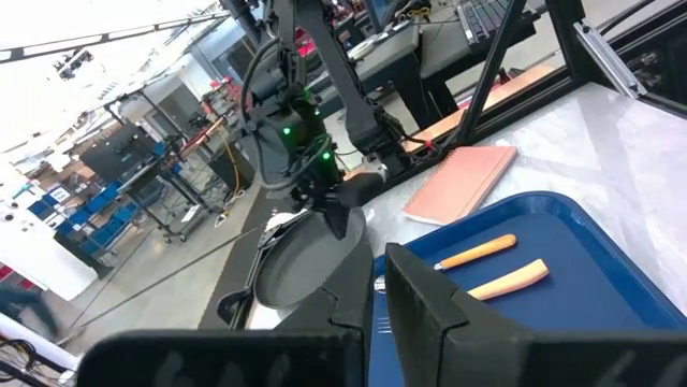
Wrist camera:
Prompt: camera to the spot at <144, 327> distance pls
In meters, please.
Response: 3.32 meters.

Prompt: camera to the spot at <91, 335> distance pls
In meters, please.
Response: 3.99 meters.

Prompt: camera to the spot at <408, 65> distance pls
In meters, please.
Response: 1.02 meters.

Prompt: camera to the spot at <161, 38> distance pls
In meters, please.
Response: 5.07 meters.

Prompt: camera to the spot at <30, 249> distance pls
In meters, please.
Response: 4.91 meters.

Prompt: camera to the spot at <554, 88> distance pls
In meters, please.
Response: 0.64 meters.

